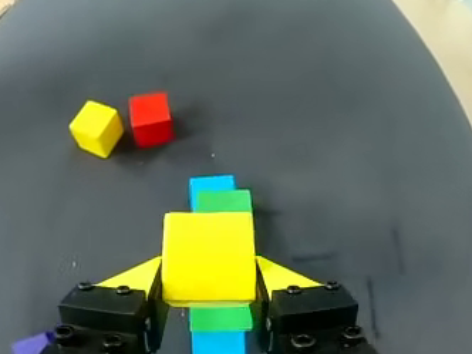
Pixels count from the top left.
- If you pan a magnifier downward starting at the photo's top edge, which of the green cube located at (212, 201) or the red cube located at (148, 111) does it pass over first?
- The red cube
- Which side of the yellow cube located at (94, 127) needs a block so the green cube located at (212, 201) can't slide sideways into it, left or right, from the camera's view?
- Right
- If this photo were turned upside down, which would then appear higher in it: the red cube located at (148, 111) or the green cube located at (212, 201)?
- The green cube
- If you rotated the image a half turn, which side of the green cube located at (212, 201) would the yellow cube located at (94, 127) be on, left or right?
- Right
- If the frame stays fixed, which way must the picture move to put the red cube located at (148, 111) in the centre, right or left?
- Right
